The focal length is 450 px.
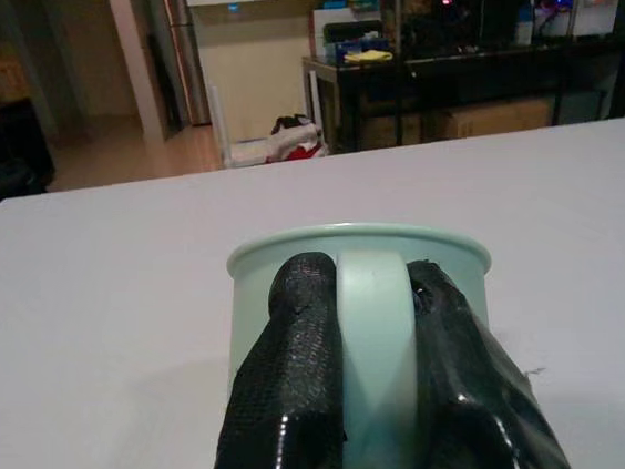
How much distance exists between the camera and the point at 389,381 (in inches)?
2.60

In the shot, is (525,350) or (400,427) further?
(525,350)

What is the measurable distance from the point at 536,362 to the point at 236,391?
21.9 centimetres

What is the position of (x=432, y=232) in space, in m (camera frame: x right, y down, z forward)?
(0.030, 0.000, 0.111)

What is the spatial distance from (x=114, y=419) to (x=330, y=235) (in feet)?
0.61

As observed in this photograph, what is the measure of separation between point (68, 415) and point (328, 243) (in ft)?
0.67

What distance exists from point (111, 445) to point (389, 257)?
199mm

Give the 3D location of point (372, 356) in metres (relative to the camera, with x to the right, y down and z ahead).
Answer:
(0.009, 0.019, 0.067)

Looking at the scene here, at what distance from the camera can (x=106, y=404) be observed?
0.24m

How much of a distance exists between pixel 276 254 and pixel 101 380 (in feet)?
0.64

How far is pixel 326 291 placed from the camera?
0.247ft

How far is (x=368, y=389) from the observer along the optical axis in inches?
2.60

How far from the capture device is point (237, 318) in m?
0.12

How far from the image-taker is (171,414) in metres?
0.23

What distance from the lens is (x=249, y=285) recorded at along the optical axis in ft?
0.40

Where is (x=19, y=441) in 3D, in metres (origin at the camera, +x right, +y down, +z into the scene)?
(-0.145, 0.103, 0.223)

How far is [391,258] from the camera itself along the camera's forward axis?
8.1cm

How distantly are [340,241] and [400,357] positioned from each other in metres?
0.04

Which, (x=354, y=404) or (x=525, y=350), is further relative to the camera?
(x=525, y=350)

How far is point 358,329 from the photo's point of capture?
6.9 cm

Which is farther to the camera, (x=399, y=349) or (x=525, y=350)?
(x=525, y=350)
